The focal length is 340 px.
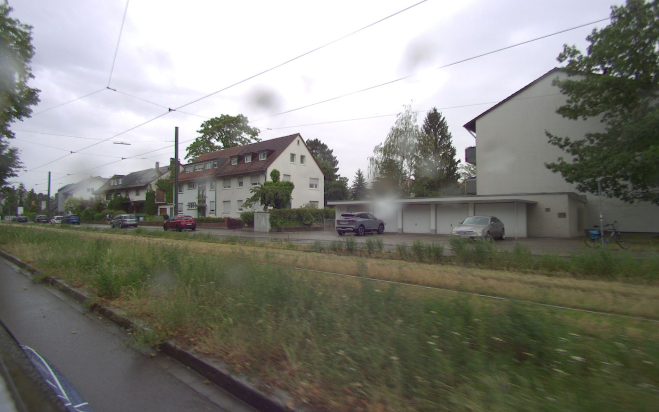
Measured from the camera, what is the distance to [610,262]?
8245 mm

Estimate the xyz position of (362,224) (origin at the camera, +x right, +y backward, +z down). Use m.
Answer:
(2.64, -23.62, 1.27)

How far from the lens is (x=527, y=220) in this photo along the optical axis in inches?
821

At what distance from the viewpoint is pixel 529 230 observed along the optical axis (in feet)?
68.1

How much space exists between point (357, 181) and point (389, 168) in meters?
14.9

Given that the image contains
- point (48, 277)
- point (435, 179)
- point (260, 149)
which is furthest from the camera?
point (435, 179)

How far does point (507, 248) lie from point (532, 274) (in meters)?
1.24

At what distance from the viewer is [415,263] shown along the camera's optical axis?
10393 millimetres

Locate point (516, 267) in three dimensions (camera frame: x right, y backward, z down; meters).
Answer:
(5.21, -9.28, 1.64)

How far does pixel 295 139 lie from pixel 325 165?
1434 inches

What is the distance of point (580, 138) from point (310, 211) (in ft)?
71.2

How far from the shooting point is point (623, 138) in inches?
716

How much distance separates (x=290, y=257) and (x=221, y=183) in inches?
1348

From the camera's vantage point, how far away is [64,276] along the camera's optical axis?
255 inches

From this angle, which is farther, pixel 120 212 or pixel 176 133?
pixel 120 212

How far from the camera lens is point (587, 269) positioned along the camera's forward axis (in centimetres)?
834

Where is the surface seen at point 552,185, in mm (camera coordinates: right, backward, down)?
(16540, -24834, -1371)

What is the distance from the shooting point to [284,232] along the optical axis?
2855 cm

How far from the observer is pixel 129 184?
65241 mm

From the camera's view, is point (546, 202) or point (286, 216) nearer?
point (546, 202)

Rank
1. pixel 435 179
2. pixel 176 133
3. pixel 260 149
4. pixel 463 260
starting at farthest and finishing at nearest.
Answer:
pixel 435 179 → pixel 260 149 → pixel 176 133 → pixel 463 260

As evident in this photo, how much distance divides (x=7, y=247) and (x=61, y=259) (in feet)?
20.1

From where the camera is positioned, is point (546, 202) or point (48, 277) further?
point (546, 202)
